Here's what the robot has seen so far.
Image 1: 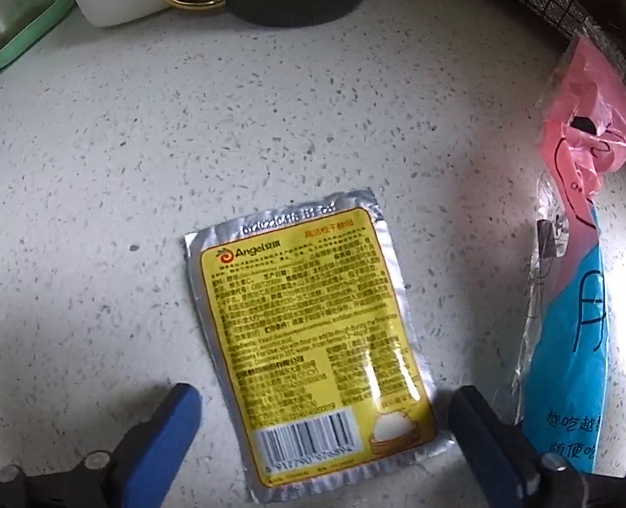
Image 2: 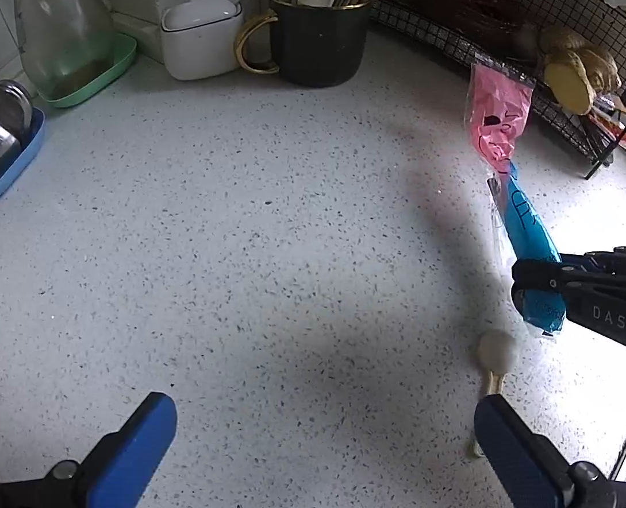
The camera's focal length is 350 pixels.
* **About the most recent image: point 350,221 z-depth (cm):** 23.5
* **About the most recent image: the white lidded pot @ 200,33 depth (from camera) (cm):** 25.2
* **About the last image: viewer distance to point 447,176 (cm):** 25.8
